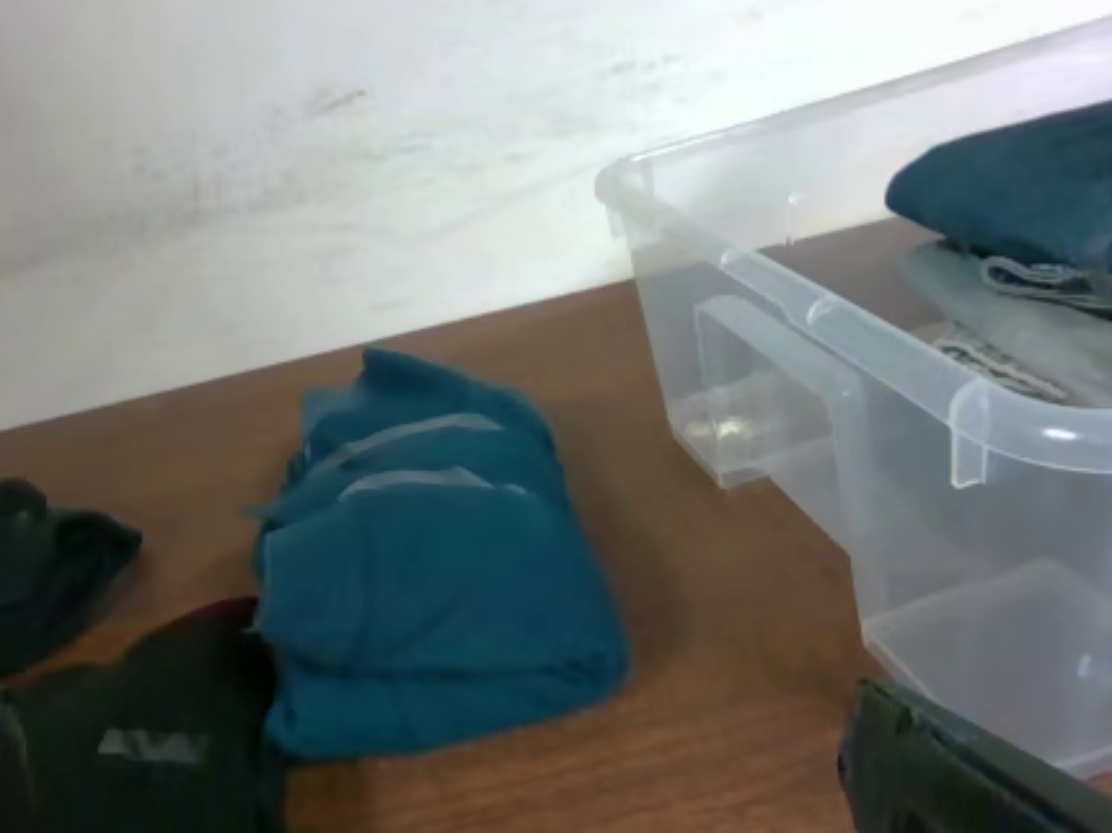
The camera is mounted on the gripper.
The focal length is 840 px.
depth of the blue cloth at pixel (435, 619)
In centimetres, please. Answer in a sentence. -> Seen from the camera, the blue cloth at pixel (435, 619) lies at a depth of 27.5 centimetres.
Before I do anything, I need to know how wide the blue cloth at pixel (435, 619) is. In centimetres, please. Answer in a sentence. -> Side to side, the width of the blue cloth at pixel (435, 619) is about 11.7 centimetres.
